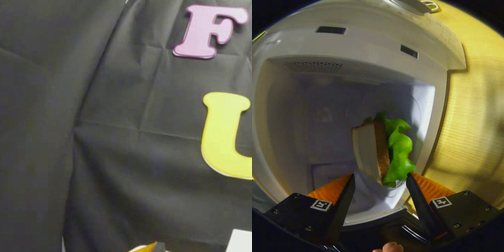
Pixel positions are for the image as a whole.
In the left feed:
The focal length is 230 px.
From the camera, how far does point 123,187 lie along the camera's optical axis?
0.85 meters

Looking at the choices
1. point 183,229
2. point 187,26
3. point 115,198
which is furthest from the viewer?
point 187,26

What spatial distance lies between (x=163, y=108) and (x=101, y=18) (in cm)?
59.8

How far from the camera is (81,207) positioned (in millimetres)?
933

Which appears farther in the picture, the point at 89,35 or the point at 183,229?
the point at 89,35

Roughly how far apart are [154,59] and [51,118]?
506 mm

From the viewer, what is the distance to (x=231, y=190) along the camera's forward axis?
2.286 feet

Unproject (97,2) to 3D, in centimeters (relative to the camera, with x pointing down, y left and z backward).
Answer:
(-66.5, 20.5, -97.7)

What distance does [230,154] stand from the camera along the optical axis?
0.72 m

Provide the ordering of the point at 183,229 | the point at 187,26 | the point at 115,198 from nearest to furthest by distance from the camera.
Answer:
the point at 183,229 → the point at 115,198 → the point at 187,26

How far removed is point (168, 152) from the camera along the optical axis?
0.81 m

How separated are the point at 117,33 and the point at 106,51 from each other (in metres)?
0.12

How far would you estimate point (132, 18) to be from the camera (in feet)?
3.48

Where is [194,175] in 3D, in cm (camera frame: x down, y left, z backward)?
(19.9, -23.3, -75.8)

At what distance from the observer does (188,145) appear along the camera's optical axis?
79.3cm

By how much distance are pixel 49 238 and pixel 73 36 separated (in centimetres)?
91.4

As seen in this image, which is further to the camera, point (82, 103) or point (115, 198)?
point (82, 103)

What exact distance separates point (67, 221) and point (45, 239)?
0.626ft

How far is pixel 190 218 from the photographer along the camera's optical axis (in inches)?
28.60

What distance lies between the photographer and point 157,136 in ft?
2.79

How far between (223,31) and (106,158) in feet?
2.62

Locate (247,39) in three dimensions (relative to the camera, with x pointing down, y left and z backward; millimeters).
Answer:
(-447, -489, -836)

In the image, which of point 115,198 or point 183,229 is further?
point 115,198
